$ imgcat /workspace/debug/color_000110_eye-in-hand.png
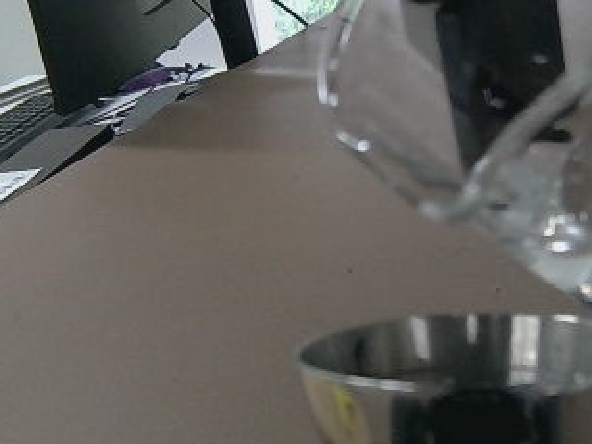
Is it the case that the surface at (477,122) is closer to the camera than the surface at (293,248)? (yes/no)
Yes
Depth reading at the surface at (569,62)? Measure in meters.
About 0.115 metres.
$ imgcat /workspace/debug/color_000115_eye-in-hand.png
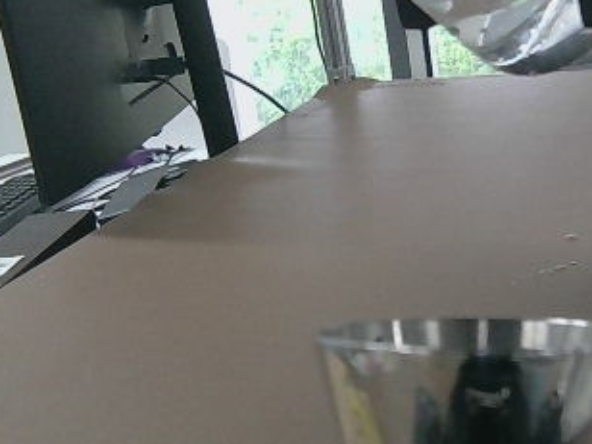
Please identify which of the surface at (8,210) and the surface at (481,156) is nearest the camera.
The surface at (481,156) is nearer.
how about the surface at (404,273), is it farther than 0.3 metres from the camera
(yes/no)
Yes
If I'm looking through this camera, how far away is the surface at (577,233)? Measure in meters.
About 0.679 metres.
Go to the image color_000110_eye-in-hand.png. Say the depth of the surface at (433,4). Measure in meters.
The camera is 0.131 metres from the surface at (433,4).
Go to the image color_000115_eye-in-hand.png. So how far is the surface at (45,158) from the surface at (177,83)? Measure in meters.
About 0.349 metres, straight-line.
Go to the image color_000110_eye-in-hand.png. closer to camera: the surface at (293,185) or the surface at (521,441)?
The surface at (521,441) is the nearer one.
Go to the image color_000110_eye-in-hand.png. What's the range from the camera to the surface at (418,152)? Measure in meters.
Maybe 0.132 metres.
